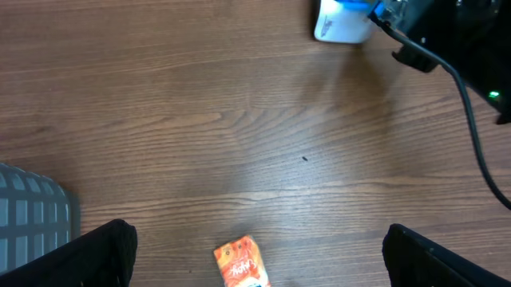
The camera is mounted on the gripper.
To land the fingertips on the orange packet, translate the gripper 2.3 cm to the left, 19.6 cm down and 15.6 cm forward.
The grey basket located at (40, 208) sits 27.7 cm from the gripper's fingertips.
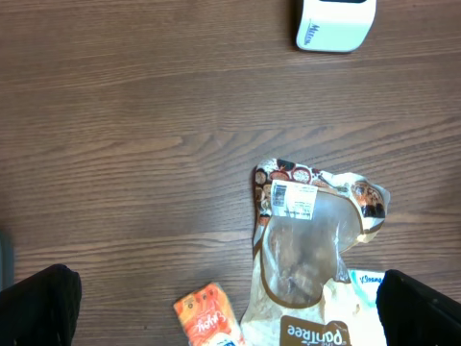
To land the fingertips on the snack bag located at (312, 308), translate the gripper 8.7 cm to the right, 18.3 cm down and 14.8 cm forward.
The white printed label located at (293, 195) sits 24.1 cm from the gripper's fingertips.
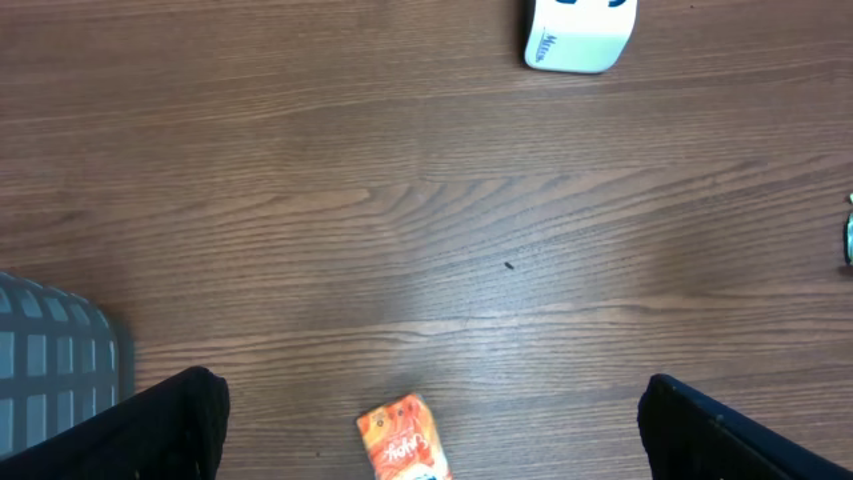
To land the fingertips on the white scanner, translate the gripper 13.3 cm to the right, 7.4 cm up and 35.5 cm forward.
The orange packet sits 25.0 cm from the gripper's fingertips.
